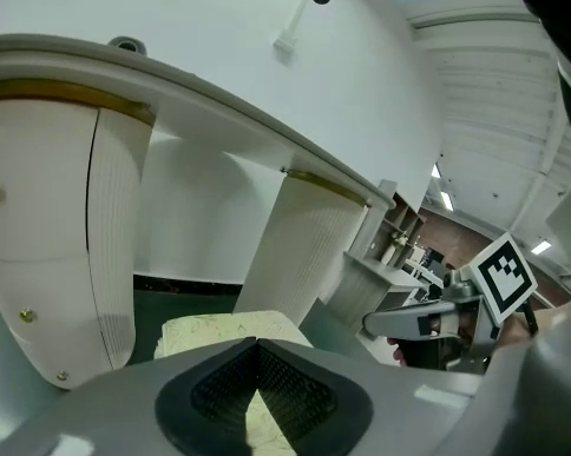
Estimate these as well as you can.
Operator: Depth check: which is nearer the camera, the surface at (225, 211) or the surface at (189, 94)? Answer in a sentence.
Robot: The surface at (189, 94) is nearer.
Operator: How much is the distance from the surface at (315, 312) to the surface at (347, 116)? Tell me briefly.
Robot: 1.315 m
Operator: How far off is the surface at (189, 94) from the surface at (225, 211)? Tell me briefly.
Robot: Best guess: 0.651 m.
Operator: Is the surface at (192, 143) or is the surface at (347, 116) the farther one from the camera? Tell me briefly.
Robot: The surface at (347, 116), by depth.
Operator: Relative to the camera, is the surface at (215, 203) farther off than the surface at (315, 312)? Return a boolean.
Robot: False
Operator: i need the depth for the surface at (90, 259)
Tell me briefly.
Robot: 0.196 m from the camera.
